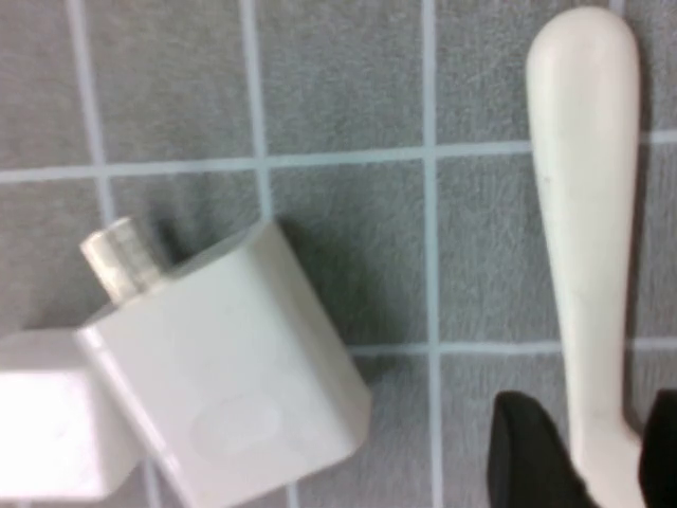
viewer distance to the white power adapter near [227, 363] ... 0.137m.
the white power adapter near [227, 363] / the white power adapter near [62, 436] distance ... 0.044m.
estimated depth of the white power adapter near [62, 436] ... 0.147m.
